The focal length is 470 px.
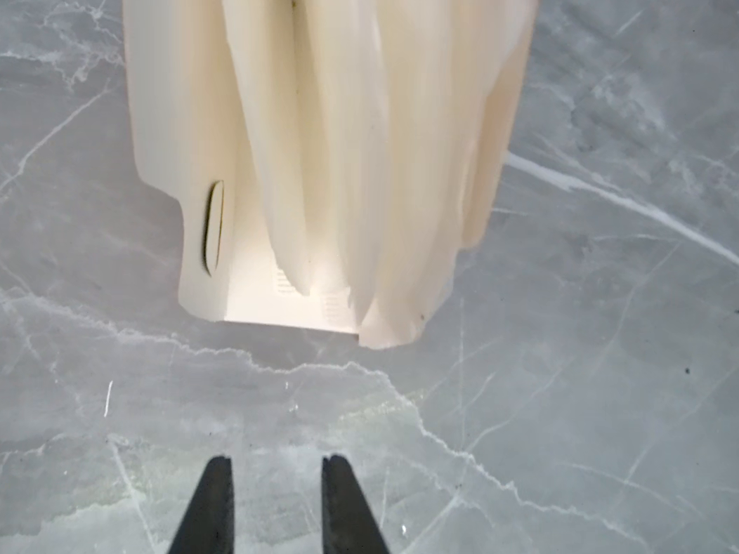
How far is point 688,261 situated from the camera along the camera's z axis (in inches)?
8.36

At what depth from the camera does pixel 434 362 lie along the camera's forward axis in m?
0.190

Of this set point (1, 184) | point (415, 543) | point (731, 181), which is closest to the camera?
point (1, 184)

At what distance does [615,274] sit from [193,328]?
6.43 inches

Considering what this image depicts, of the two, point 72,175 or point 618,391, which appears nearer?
point 72,175

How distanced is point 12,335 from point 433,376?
0.506 feet

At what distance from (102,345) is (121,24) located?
0.112 m

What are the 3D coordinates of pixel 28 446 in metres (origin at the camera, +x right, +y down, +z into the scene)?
(-0.121, 0.057, 0.157)

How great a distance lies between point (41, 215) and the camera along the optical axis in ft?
0.500

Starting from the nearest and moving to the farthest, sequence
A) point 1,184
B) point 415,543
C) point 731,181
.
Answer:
point 1,184 → point 415,543 → point 731,181

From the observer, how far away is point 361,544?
76 millimetres

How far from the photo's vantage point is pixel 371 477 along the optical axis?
187 mm

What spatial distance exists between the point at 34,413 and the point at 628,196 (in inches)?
9.31

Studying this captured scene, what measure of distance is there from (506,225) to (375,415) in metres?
0.084

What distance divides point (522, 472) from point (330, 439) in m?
0.074

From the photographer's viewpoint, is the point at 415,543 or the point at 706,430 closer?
the point at 415,543

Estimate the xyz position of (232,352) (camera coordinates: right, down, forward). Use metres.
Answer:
(-0.051, 0.026, 0.172)

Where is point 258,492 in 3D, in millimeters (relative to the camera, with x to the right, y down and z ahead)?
(-41, 72, 177)

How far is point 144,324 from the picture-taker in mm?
164

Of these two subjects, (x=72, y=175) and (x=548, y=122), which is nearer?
(x=72, y=175)

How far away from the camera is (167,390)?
0.167 m

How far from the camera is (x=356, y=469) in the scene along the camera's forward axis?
18.5 centimetres

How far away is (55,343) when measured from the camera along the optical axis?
0.157 metres
